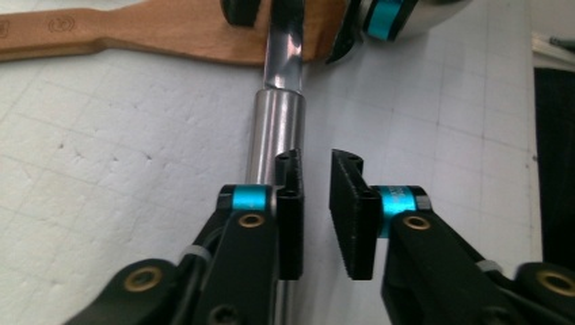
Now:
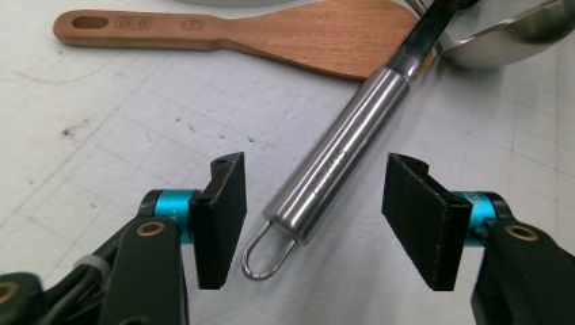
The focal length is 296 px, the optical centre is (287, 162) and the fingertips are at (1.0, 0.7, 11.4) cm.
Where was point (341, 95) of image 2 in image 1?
[249, 86]
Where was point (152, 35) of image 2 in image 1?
[11, 45]
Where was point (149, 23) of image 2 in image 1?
[6, 29]
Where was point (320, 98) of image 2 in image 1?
[225, 93]
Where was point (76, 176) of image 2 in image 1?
out of view
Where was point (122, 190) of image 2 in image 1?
[1, 242]
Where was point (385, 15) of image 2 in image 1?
out of view
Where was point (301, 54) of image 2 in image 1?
[198, 44]
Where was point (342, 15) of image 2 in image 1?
out of view
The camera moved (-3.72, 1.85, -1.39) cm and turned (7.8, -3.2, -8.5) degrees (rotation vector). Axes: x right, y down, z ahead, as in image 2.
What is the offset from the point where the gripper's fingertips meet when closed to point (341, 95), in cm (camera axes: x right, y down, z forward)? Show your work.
In image 1: (249, 86)
Lens distortion: small
Corrected for the turn = (249, 86) rotated by (-7.8, 3.2, 8.5) degrees = (275, 124)
Shift in x = 275 - 341 = -66 px
Pixels from centre = 275 - 287 = -12 px
Depth = (focal length * move right - pixels from centre * move ahead) / shift = (296 * (-3.72) - (-12) * (-1.39)) / (-66) = (-1101.12 - 16.68) / (-66) = -1117.8 / (-66) = 16.9 cm
Right of the camera = (x - centre x) * depth / focal length = (341 - 287) * 16.9 / 296 = 3.1 cm
Down from the camera = (y - centre y) * depth / focal length = (95 - 162) * 16.9 / 296 = -3.8 cm
Offset = (right, down, depth) - fingertips = (3.1, -3.8, 16.9) - (1.0, 0.7, 11.4) = (2.1, -4.5, 5.5) cm
Between the fingers? no
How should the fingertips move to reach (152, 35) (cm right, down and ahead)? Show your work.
In image 1: (11, 45)
Lens distortion: small
Corrected for the turn = (11, 45) rotated by (-7.8, 3.2, 8.5) degrees = (68, 59)
Shift in x = 68 - 152 = -84 px
Pixels from centre = 68 - 287 = -219 px
Depth = (focal length * move right - pixels from centre * move ahead) / shift = (296 * (-3.72) - (-219) * (-1.39)) / (-84) = (-1101.12 - 304.41) / (-84) = -1405.53 / (-84) = 16.7 cm
Right of the camera = (x - centre x) * depth / focal length = (152 - 287) * 16.7 / 296 = -7.6 cm
Down from the camera = (y - centre y) * depth / focal length = (35 - 162) * 16.7 / 296 = -7.2 cm
Offset = (right, down, depth) - fingertips = (-7.6, -7.2, 16.7) - (1.0, 0.7, 11.4) = (-8.6, -7.9, 5.3) cm
Between the fingers? no
